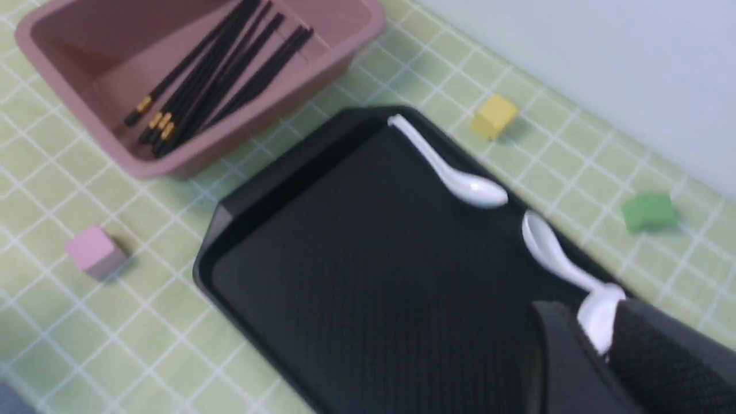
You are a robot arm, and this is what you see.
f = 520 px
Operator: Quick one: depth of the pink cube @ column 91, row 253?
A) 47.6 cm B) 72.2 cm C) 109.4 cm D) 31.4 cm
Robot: A
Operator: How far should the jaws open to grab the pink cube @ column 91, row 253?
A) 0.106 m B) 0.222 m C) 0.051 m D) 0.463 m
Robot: C
